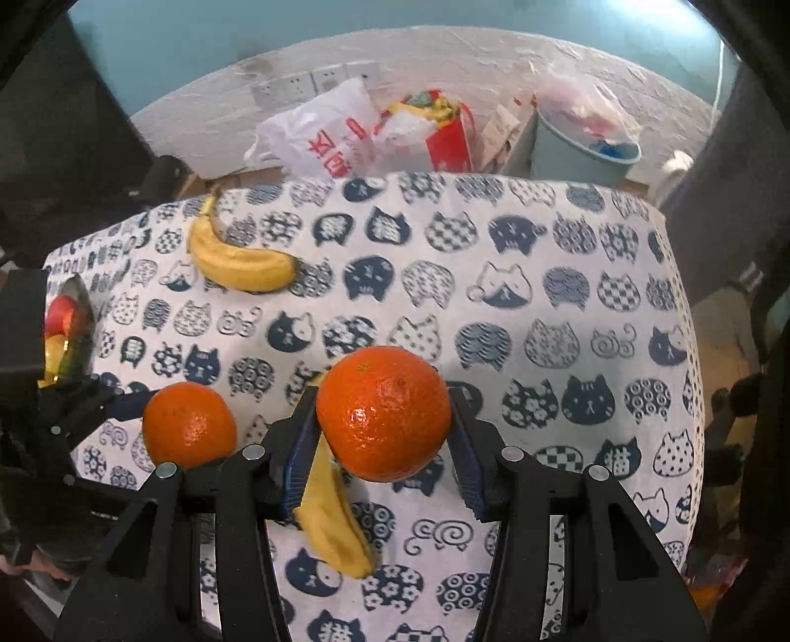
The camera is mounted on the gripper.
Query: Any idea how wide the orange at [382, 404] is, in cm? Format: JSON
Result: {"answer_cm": 4.3}
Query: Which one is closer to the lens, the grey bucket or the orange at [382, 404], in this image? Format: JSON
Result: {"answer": "orange"}
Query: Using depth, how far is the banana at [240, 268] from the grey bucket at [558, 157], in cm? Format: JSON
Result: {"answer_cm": 57.8}
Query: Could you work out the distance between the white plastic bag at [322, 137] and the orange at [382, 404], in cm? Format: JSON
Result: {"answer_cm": 64.6}
